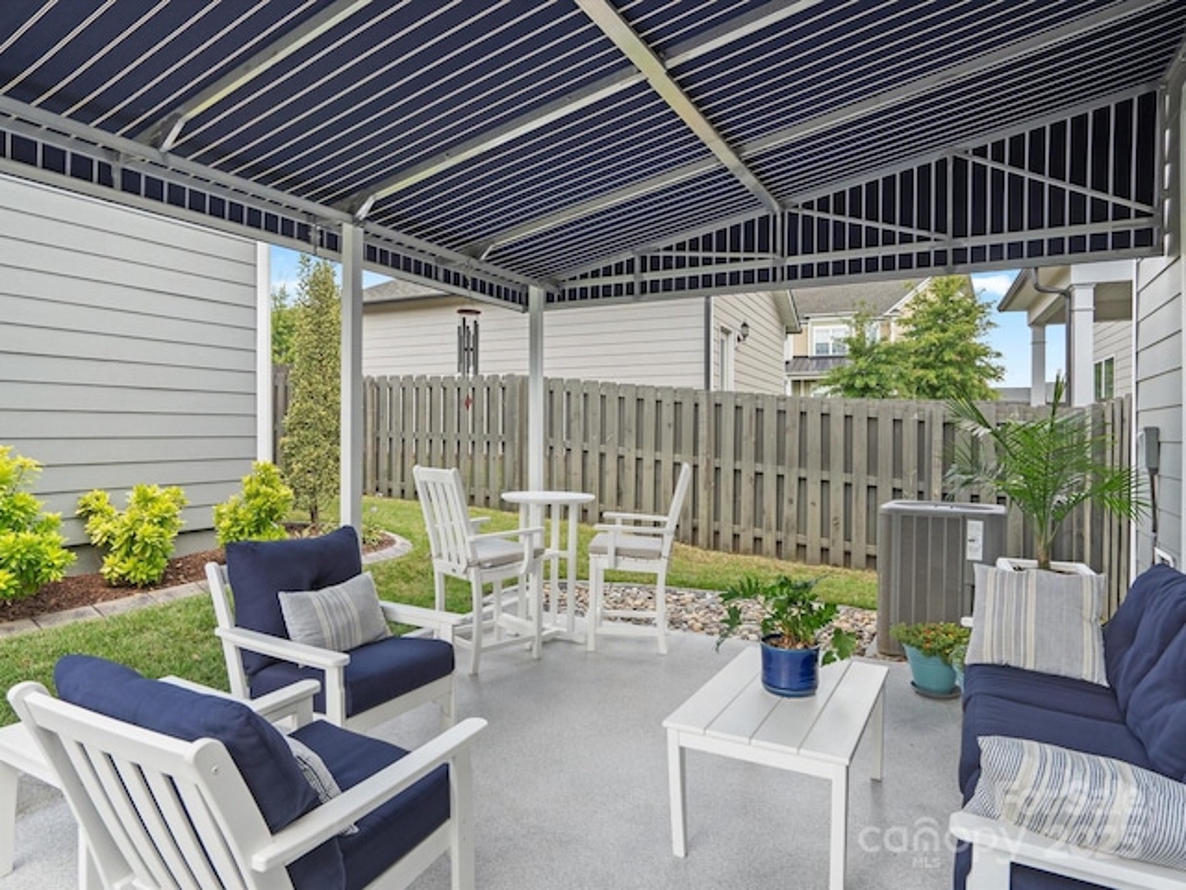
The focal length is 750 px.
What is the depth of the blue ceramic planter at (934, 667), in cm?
397.9
